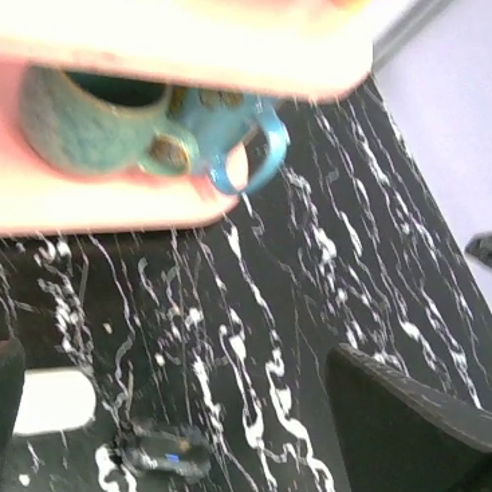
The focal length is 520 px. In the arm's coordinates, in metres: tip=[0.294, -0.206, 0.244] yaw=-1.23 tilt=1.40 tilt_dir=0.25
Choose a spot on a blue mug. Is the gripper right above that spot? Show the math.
Blue mug: at (221, 119)
Where the gripper would land: (2, 474)
Gap right in the picture ≈ 0.101 m
Gap up in the picture ≈ 0.255 m
Picture right, in the arm's axes = (cos(yaw), sin(yaw)) = (cos(-1.23), sin(-1.23)) = (0.334, -0.942)
Picture up, in the arm's axes = (-sin(yaw), cos(yaw)) = (0.942, 0.334)
Move = gap right × picture right + gap up × picture up = 0.101 × (0.334, -0.942) + 0.255 × (0.942, 0.334) = (0.274, -0.010) m
New position = tip + move = (0.294, -0.206) + (0.274, -0.010) = (0.568, -0.216) m
Length of the move = √(0.274² + (-0.010)²) = 0.274 m
Lined up (within 0.02 m)? 0.274 ≥ 0.02, so no
